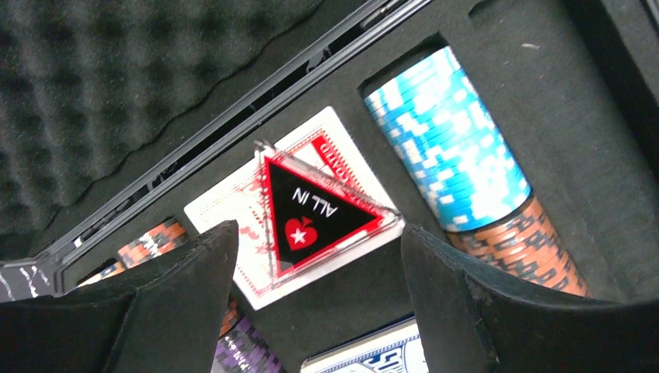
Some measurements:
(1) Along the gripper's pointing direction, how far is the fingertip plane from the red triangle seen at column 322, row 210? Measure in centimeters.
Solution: About 0.5 centimeters along the axis.
